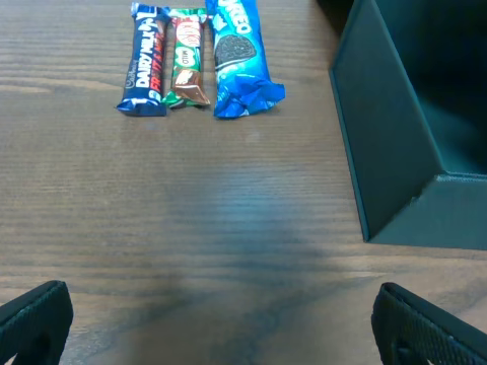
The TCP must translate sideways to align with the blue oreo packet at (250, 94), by 1 inch to the right.
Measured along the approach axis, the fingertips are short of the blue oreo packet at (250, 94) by 7 inches.
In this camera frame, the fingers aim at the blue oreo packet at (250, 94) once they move up.
